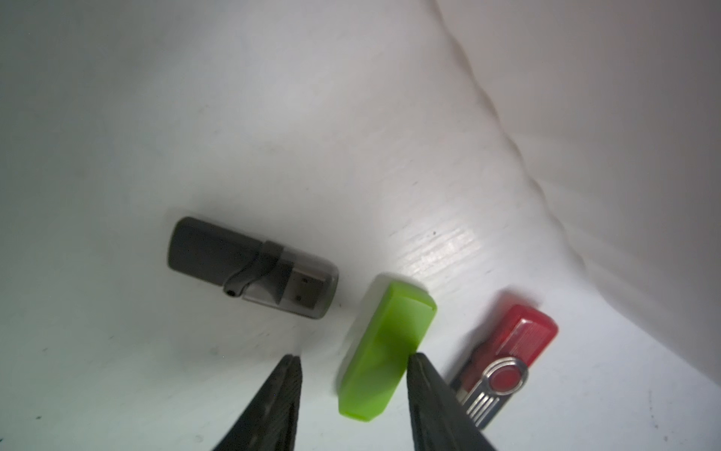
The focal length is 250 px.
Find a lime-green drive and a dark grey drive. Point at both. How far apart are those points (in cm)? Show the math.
Lime-green drive: pixel (385, 352), depth ≈ 9.5 cm
Dark grey drive: pixel (250, 267), depth ≈ 8.2 cm
Difference across the image ≈ 5.5 cm
Depth difference = 9.5 - 8.2 = 1.3 cm
Total distance = √(difference across the image² + depth difference²) = √(5.5² + 1.3²) = 5.7 cm
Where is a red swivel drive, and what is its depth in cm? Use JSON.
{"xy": [515, 342], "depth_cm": 9.6}
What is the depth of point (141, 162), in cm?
7.8
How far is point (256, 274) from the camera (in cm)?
8.2
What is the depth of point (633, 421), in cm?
12.3
